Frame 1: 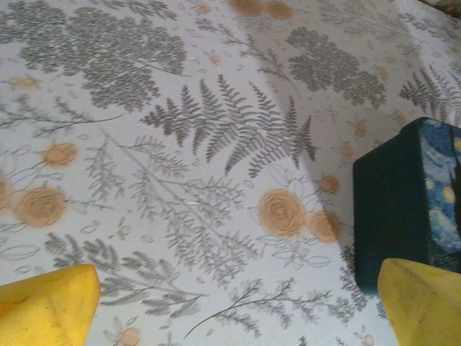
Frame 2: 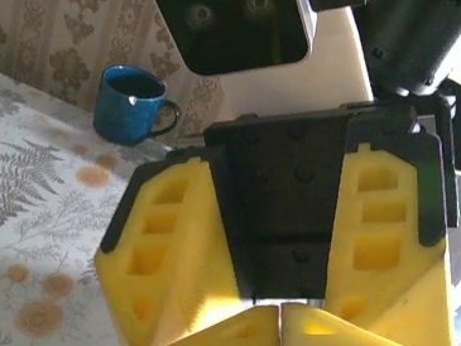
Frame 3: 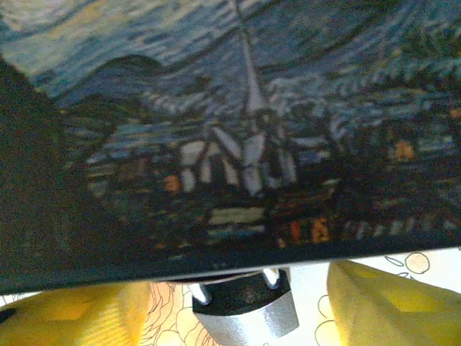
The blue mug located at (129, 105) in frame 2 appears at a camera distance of 66.9 centimetres.
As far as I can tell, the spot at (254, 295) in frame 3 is 8.4 centimetres from the camera.
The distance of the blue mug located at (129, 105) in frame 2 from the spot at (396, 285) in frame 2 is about 60.4 centimetres.
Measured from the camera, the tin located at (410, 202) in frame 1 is 19.2 centimetres away.
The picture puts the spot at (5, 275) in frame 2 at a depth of 49.3 centimetres.
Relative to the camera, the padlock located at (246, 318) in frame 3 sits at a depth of 8.5 centimetres.
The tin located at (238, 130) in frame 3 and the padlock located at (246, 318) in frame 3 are 6.4 centimetres apart.
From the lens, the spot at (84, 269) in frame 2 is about 53.0 centimetres away.
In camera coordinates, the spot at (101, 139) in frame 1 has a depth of 21.6 centimetres.
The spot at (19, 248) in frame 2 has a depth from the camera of 52.3 centimetres.
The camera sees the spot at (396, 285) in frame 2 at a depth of 10.0 centimetres.
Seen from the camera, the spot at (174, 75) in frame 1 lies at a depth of 25.4 centimetres.
